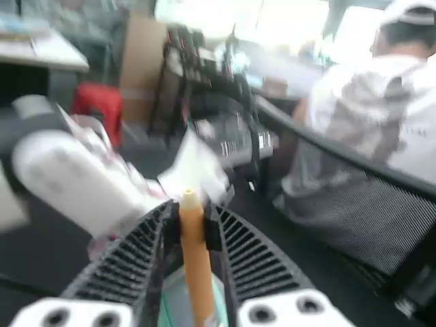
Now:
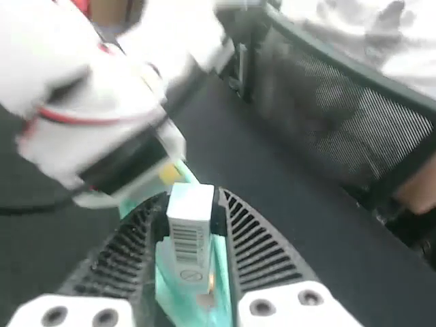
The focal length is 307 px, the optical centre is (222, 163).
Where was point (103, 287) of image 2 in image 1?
on the gripper
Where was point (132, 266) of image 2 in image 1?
on the gripper
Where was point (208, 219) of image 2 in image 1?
[221, 303]
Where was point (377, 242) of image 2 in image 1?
[390, 313]
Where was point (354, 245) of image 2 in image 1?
[367, 317]
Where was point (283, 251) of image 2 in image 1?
on the gripper
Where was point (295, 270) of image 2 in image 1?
on the gripper
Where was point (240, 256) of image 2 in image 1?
on the gripper
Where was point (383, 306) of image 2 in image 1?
out of view
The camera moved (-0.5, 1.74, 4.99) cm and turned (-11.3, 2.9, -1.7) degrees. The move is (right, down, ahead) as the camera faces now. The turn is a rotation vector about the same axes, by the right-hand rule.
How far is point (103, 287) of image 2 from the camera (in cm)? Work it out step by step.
In image 1: it moves with the camera, so can't triangulate
Depth by eye ≈ 8.2 cm
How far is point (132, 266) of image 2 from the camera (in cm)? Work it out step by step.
In image 1: it moves with the camera, so can't triangulate
Depth by eye ≈ 9.0 cm
